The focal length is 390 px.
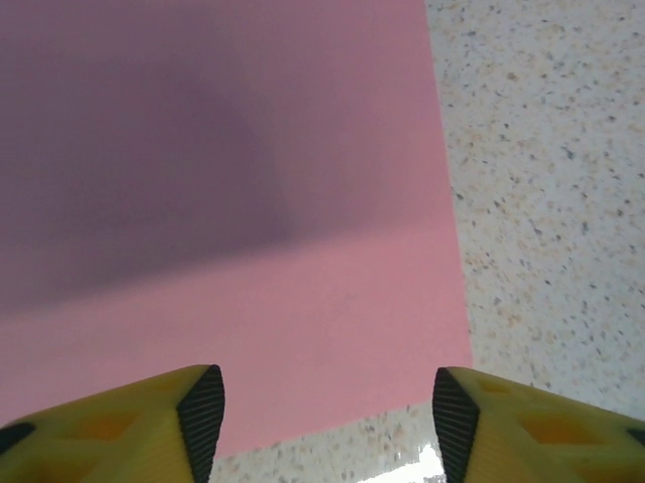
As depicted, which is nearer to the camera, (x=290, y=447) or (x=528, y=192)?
(x=290, y=447)

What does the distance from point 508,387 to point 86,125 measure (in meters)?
0.14

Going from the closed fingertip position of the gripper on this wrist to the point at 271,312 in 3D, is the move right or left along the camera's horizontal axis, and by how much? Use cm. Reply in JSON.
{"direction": "left", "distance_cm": 1.9}

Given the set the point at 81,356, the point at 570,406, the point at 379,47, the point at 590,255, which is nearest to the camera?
the point at 570,406

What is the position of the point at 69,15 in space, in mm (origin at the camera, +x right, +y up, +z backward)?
(-79, 71, -121)

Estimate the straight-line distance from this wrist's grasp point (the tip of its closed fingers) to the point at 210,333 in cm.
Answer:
5.6

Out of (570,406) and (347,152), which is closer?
(570,406)

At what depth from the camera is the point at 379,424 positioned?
14.8cm

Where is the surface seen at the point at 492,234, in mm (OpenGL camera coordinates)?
(69, 2, -158)

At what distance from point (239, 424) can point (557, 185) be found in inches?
6.24

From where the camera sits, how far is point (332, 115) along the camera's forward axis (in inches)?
5.58

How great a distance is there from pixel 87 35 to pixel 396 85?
4.15 inches

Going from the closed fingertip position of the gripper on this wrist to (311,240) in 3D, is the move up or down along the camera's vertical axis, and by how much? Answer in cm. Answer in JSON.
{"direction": "up", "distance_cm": 3.4}

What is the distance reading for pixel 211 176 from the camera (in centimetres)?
13.2

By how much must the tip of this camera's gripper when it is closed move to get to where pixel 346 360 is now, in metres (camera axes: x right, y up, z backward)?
(0.007, -0.010, -0.051)

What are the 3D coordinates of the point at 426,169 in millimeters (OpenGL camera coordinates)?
(40, 27, -151)

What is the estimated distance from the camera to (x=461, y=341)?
156 millimetres

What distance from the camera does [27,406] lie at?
120 mm

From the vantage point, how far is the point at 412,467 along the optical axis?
151mm

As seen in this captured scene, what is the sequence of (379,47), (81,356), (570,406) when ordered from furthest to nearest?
(379,47), (81,356), (570,406)

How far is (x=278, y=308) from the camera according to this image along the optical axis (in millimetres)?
138

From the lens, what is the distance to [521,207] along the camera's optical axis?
0.529 ft

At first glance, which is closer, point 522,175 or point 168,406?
point 168,406

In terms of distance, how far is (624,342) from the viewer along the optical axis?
17.5 centimetres

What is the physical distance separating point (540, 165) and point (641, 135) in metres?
0.06

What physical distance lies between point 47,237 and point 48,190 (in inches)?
0.58

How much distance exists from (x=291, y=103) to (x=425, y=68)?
0.180ft
